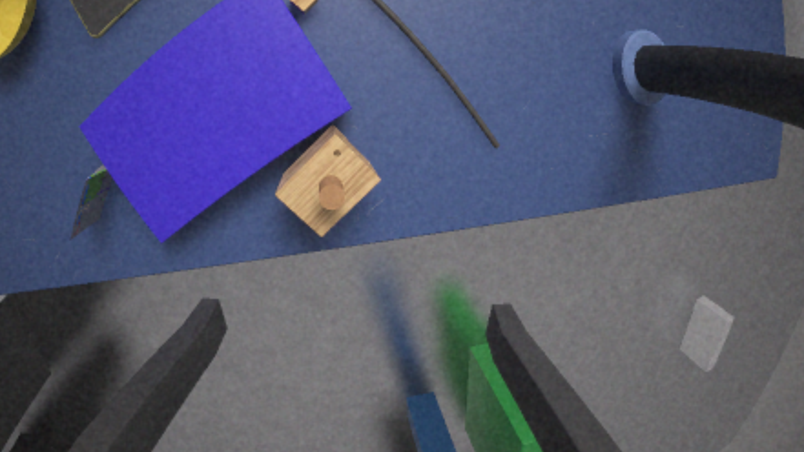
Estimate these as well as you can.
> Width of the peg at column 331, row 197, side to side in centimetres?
1.8
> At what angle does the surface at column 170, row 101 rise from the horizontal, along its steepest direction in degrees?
0
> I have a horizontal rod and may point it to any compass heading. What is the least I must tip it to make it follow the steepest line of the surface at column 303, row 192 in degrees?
0
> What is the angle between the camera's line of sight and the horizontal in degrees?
66
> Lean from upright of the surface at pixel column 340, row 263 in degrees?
90
